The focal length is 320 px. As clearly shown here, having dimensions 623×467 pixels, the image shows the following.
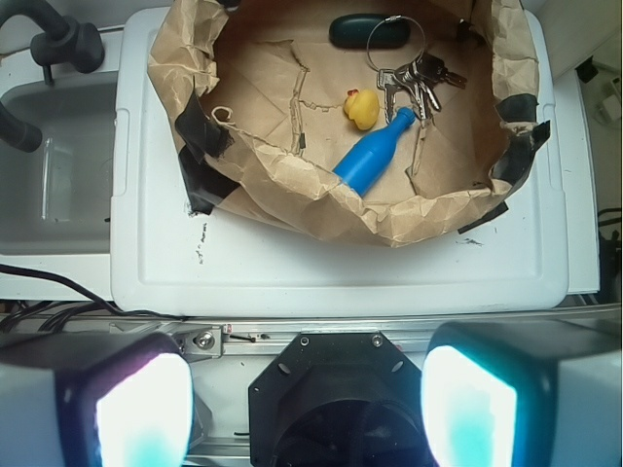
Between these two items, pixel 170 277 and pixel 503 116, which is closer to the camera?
pixel 503 116

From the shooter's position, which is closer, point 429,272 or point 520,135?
point 520,135

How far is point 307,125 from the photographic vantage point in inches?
11.40

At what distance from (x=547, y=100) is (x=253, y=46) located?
0.28 meters

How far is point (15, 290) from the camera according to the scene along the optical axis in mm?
317

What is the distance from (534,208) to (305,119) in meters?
0.23

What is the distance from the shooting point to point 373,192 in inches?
11.22

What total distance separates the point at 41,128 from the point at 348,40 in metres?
0.35

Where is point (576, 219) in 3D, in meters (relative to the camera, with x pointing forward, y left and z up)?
(0.287, -0.269, 0.018)

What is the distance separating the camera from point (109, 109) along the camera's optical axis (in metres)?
0.33

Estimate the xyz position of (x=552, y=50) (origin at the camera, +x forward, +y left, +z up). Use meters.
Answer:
(0.277, -0.246, 0.181)

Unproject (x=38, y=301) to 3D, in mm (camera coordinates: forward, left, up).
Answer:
(318, 271, -66)

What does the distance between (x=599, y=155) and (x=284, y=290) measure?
33.2cm

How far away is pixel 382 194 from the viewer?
0.934ft

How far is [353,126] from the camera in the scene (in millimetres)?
291

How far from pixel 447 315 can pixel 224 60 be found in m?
0.31

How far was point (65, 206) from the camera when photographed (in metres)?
0.33

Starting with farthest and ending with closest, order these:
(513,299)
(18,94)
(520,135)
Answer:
(18,94), (513,299), (520,135)

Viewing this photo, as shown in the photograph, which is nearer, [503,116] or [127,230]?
[503,116]

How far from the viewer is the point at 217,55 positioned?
0.29 meters

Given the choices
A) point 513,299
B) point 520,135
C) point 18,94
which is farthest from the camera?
point 18,94

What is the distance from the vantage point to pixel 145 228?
0.30 meters

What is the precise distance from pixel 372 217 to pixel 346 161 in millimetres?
111
